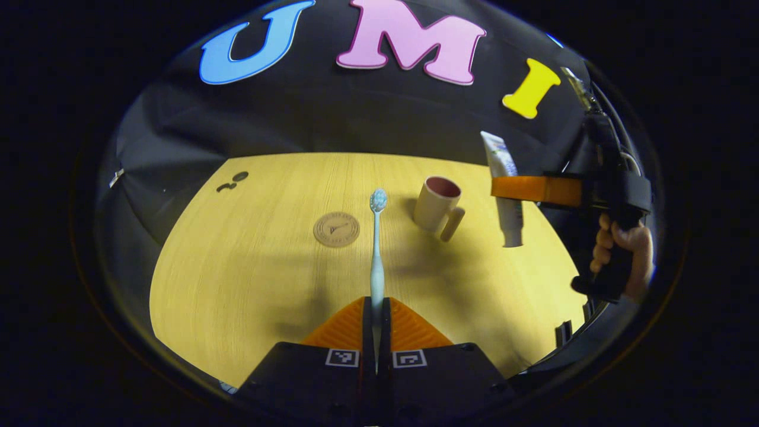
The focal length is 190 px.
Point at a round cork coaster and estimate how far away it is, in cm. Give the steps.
Pixel: (335, 227)
Opposite edges: (313, 229), (359, 229)
Span in the image = 359 − 313 = 46 px
Physical span ≈ 8.5 cm
Depth = focal length × physical span / span in the image = 190 × 8.5 / 46 = 35.1 cm
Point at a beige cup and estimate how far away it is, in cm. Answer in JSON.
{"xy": [436, 202], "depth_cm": 31.5}
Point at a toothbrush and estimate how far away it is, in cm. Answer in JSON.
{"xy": [378, 273], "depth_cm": 12.8}
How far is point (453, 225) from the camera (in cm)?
31.3
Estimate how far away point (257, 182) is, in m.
0.438
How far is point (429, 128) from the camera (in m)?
0.507
